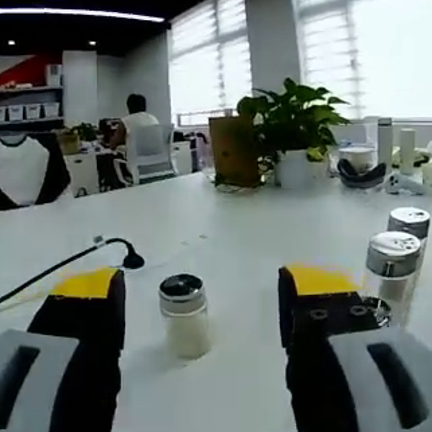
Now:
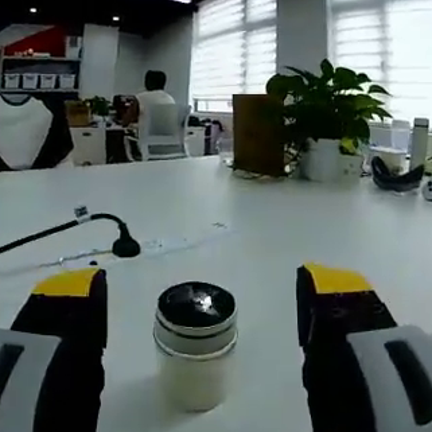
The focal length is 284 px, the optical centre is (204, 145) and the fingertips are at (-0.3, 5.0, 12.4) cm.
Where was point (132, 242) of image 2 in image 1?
[138, 257]
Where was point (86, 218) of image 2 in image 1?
[102, 244]
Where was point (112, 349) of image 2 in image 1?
[127, 347]
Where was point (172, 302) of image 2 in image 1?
[170, 286]
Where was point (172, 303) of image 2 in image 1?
[170, 286]
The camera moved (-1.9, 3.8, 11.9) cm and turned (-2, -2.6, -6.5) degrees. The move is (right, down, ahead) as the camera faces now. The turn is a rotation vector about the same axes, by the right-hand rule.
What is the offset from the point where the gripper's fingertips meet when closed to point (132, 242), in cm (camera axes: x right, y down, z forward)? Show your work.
Same point in image 1: (138, 257)
Lens distortion: too large to triangulate
Depth: about 34.1 cm
Right of the camera: about -9.3 cm
Down from the camera: about 12.5 cm
From the fingertips = (right, down, depth) - fingertips = (-9.3, 12.5, 34.1) - (-0.3, 5.0, 12.4) = (-9.0, 7.5, 21.7) cm
Is that point where the fingertips would close? no
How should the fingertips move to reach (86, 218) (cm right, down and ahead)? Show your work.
Same point in image 1: (102, 244)
Lens distortion: too large to triangulate
Depth: about 30.3 cm
Right of the camera: about -13.7 cm
Down from the camera: about 8.5 cm
From the fingertips = (right, down, depth) - fingertips = (-13.7, 8.5, 30.3) - (-0.3, 5.0, 12.4) = (-13.4, 3.5, 17.9) cm
Is that point where the fingertips would close? no
